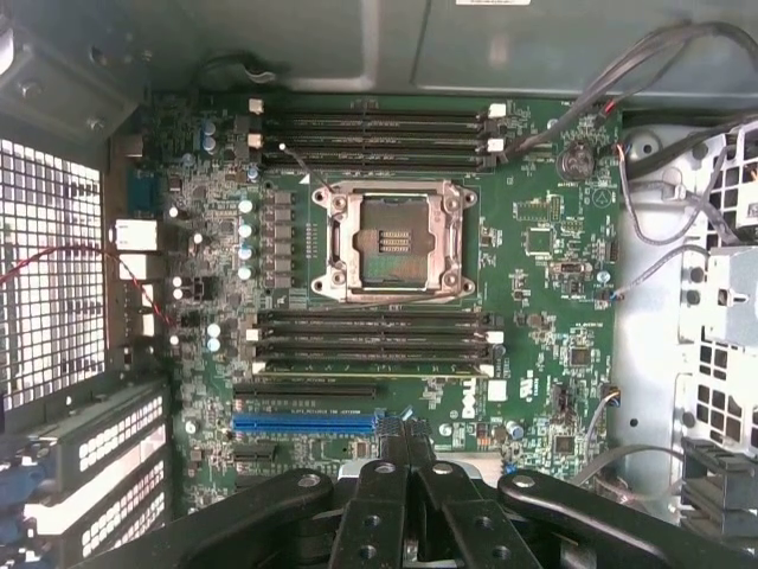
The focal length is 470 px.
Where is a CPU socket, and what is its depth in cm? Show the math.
Position in the image: (393, 231)
Edge pixels: (327, 241), (461, 241)
Apparent size = 461 - 327 = 134 px
Physical size ≈ 8.3 cm
Depth = focal length * physical size / apparent size = 470 * 8.3 / 134 = 29.1 cm
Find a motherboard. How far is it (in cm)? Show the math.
Position in the image: (372, 272)
Edge pixels: (171, 302), (609, 298)
Apparent size = sqrt((609 - 171)^2 + (302 - 298)^2) = 438 px
Physical size ≈ 27.8 cm
Depth = focal length * physical size / apparent size = 470 * 27.8 / 438 = 29.8 cm
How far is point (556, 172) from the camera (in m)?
0.296
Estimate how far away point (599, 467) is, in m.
0.301
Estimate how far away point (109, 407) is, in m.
0.238
